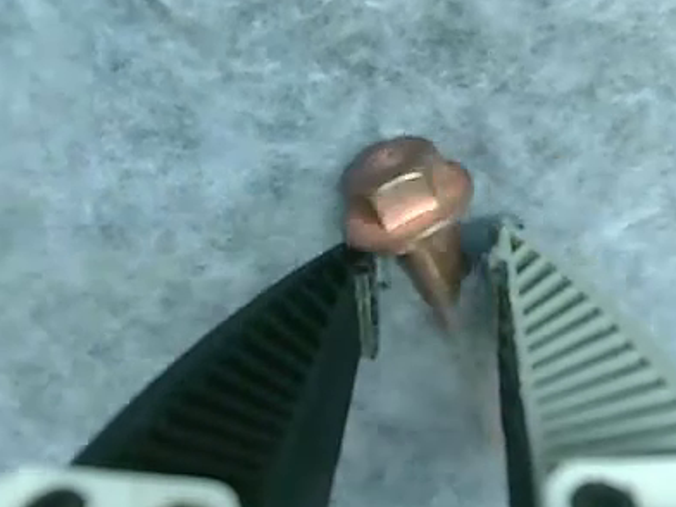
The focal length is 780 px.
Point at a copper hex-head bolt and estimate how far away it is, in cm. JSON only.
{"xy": [407, 197], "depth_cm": 11.2}
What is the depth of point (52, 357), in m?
0.14
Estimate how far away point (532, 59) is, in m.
0.11
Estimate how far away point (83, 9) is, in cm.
11.3
